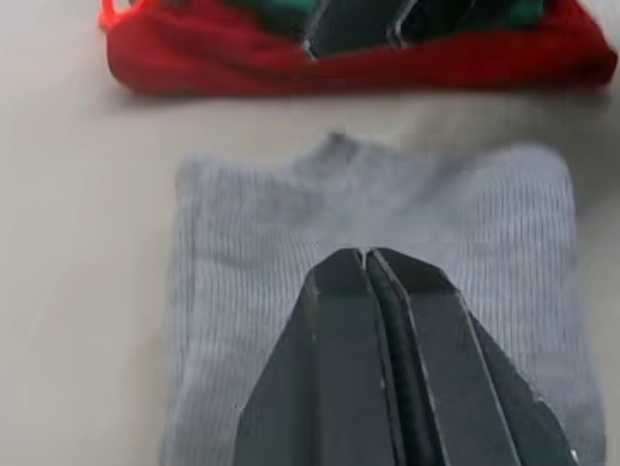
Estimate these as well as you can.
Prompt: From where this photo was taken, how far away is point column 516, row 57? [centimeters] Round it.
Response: 29cm

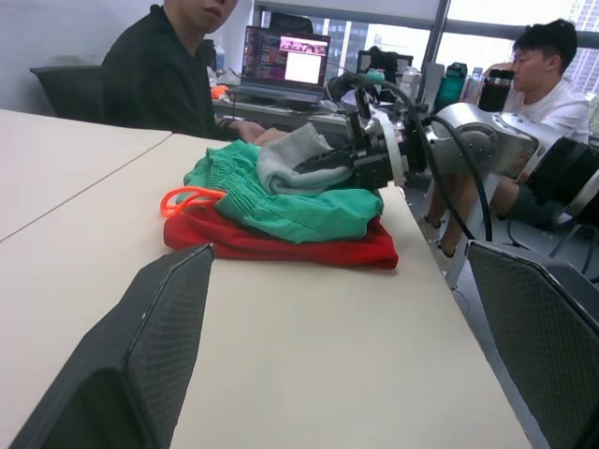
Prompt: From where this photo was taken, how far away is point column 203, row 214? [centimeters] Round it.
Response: 36cm

